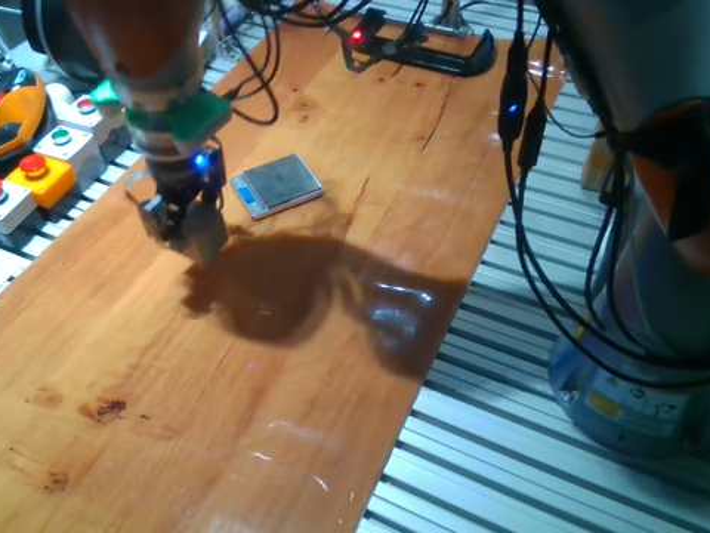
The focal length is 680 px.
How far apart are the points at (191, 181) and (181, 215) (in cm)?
6.1
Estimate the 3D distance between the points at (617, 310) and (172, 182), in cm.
52.7
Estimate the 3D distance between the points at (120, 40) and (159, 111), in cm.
10.3
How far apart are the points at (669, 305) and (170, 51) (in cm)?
55.0
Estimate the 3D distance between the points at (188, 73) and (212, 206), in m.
0.264
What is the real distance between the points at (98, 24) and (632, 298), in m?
0.581
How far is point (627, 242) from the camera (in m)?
0.700
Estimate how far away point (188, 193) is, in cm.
86.6
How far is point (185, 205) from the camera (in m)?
0.876
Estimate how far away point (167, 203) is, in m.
0.855
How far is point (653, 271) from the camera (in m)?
0.676
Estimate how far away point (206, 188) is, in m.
0.901
